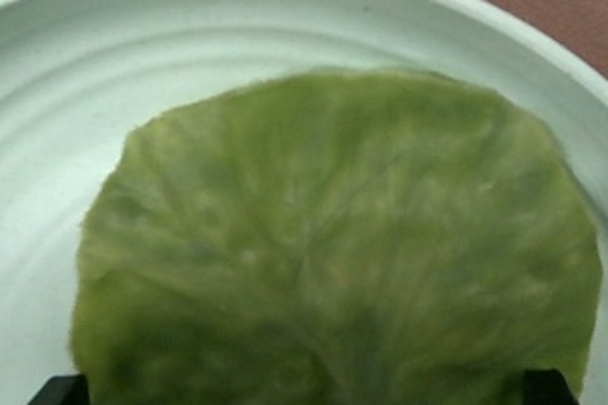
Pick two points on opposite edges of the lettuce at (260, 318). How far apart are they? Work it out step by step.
Real size ≈ 9.8 cm
Opposite edges: (73, 318), (595, 318)
Apparent size = 595 - 73 = 522 px
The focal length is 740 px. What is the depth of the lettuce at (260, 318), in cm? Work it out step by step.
Depth = focal length × real size / apparent size = 740 × 9.8 / 522 = 13.9 cm
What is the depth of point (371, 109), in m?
0.132
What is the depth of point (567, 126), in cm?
12.6
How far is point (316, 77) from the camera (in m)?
0.131
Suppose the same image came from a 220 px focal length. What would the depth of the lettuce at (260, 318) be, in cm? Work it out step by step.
Depth = focal length × real size / apparent size = 220 × 9.8 / 522 = 4.1 cm
